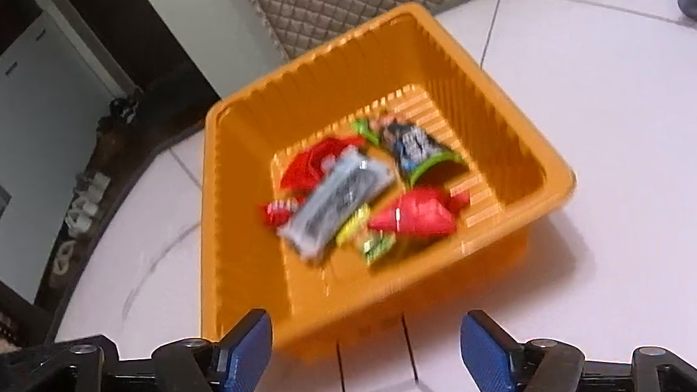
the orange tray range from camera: 44 cm.
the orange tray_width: 22 cm.
